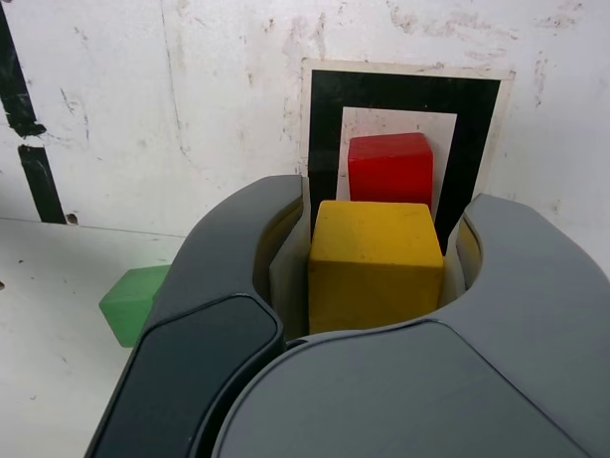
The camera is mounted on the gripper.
Q: How far off is the point at (491, 37) from whoever took this picture?
(A) 4.4 inches (B) 7.5 inches
A: (B)
Q: Camera-to-point at (442, 120) range?
(A) 12.5 inches (B) 8.3 inches (C) 5.5 inches
A: (B)
Q: Quick one: depth of the point at (20, 446)?
(A) 1.6 inches (B) 7.6 inches (C) 3.5 inches (D) 16.6 inches
A: (D)
Q: Find the depth of the point at (385, 110).
(A) 17.1 inches (B) 35.1 inches (C) 4.0 inches (D) 8.3 inches
A: (D)
Q: Camera-to-point at (466, 181) range?
(A) 2.0 inches (B) 8.8 inches (C) 3.3 inches (D) 5.4 inches
A: (B)
